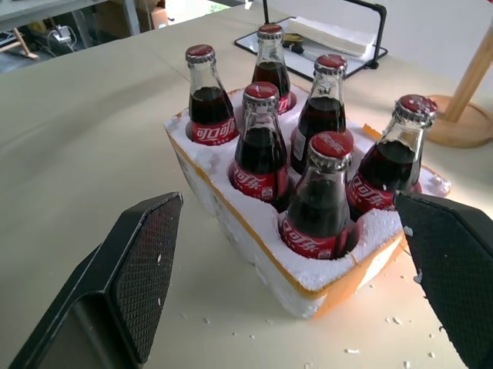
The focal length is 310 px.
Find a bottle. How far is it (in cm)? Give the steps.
Position in the image: (209, 105)
Endpoints: (207, 44), (215, 144)
Apparent span = sqrt((215 - 207)^2 + (144 - 44)^2) = 100 px
Physical span ≈ 9.4 cm
Depth = focal length * physical span / apparent span = 310 * 9.4 / 100 = 29.1 cm
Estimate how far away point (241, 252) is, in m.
0.311
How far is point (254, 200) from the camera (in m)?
0.256
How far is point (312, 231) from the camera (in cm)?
20.7
